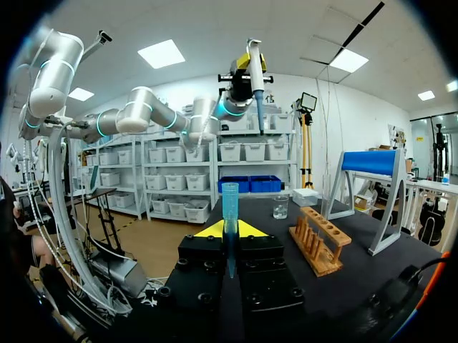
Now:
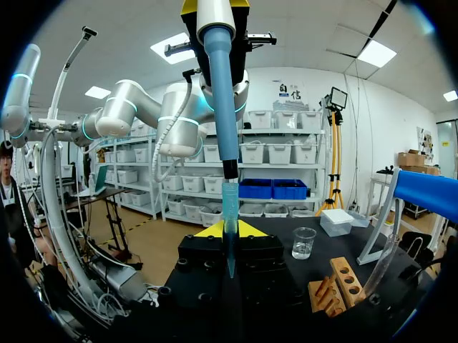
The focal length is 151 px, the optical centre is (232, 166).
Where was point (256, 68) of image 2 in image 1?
hidden
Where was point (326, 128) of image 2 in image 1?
[297, 128]
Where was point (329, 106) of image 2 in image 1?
[299, 108]
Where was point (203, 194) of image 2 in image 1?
[186, 192]
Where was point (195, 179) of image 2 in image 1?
[178, 177]
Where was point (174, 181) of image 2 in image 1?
[158, 181]
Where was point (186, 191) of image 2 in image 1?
[169, 190]
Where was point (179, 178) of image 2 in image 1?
[162, 177]
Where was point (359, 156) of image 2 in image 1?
[329, 152]
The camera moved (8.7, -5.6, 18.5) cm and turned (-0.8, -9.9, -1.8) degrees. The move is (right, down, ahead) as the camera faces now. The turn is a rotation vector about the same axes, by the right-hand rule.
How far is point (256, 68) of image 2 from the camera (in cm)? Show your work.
Match in image 1: hidden, so can't triangulate
Depth by eye ≈ 221.1 cm
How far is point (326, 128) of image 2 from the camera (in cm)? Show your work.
Match in image 1: (297, 128)
Lens distortion: too large to triangulate
Depth by eye ≈ 160.6 cm
